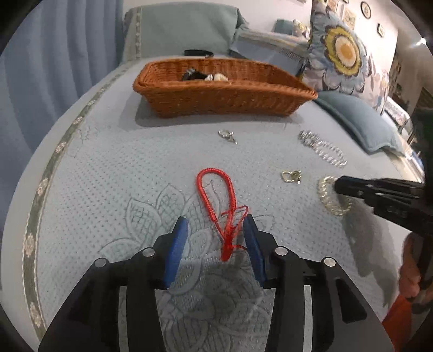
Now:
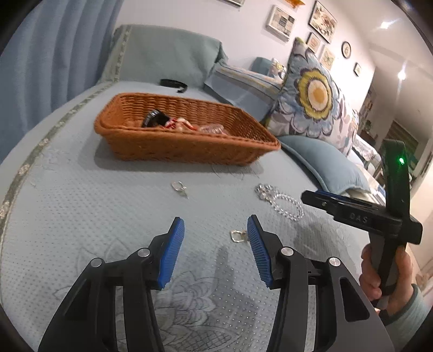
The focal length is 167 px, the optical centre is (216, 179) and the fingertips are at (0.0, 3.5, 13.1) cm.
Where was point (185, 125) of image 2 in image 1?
[223, 80]
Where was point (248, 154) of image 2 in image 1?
[288, 102]
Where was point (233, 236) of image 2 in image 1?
[284, 177]
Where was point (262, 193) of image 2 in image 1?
[306, 139]
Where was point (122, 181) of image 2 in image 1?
[168, 134]
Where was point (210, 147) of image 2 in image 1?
[252, 97]
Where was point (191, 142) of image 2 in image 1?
[233, 91]
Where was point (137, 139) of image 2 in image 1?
[179, 92]
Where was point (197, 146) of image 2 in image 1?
[238, 96]
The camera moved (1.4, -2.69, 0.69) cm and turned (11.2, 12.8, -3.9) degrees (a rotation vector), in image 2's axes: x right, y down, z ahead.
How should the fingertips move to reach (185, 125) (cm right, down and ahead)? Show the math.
In image 1: (223, 80)
Lens distortion: too large to triangulate
Depth by eye ≈ 24.7 cm
Right of the camera ≈ -4.8 cm
Down from the camera ≈ -8.3 cm
Offset = (right, down, depth) − fingertips = (-4.8, -8.3, 24.7) − (0.0, 3.5, 13.1) = (-4.8, -11.8, 11.6) cm
Between the fingers? no
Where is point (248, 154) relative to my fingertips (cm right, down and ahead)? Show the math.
In image 1: (288, 102)
Lens distortion: too large to triangulate
Depth by eye ≈ 26.4 cm
Right of the camera = (x − centre x) × depth ÷ focal length = (248 − 216) × 26.4 ÷ 167 = 5.1 cm
Down from the camera = (y − centre y) × depth ÷ focal length = (154 − 179) × 26.4 ÷ 167 = -4.0 cm
Offset = (right, down, depth) − fingertips = (5.1, -4.0, 26.4) − (0.0, 3.5, 13.1) = (5.1, -7.5, 13.3) cm
Between the fingers? no
